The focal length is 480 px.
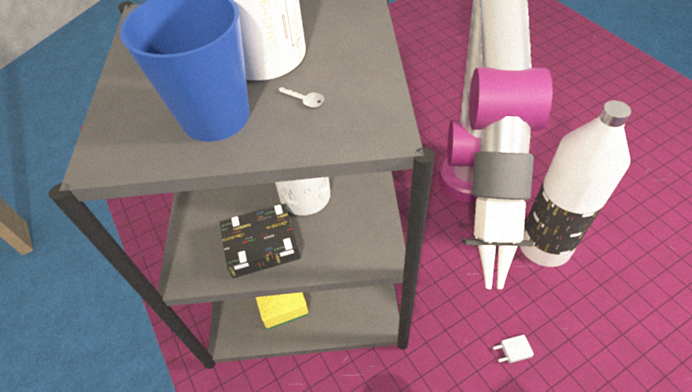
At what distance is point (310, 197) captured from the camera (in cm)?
57.9

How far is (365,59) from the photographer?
464 mm

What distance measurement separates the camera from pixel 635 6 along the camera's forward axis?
237.0 centimetres

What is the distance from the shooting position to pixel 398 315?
0.74 m

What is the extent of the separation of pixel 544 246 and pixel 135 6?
66.4cm

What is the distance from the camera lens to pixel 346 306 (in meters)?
0.76

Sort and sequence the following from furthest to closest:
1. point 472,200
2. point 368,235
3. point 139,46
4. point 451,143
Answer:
point 472,200 → point 451,143 → point 368,235 → point 139,46

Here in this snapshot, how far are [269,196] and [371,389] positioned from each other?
318 mm

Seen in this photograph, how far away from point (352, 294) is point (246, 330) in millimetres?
174

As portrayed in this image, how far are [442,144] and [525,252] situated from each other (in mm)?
281

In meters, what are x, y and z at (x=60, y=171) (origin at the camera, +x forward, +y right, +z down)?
(1.912, -1.141, -0.096)

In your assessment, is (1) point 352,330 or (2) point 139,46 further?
(1) point 352,330

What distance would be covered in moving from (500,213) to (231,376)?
0.46 meters

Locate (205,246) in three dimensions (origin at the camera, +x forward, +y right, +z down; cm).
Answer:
(59.1, -17.4, 6.2)

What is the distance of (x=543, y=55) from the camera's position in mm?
1124

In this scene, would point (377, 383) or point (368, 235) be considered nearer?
point (368, 235)

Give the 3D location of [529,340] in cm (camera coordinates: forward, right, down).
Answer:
(72.3, 27.7, 21.9)

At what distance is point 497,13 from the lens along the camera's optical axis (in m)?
0.63

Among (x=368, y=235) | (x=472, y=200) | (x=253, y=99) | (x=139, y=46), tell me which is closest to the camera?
(x=139, y=46)

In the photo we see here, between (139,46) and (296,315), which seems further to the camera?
(296,315)

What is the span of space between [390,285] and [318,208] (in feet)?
0.78

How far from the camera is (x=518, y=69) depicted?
60.7 cm

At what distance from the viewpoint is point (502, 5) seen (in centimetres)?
62.9
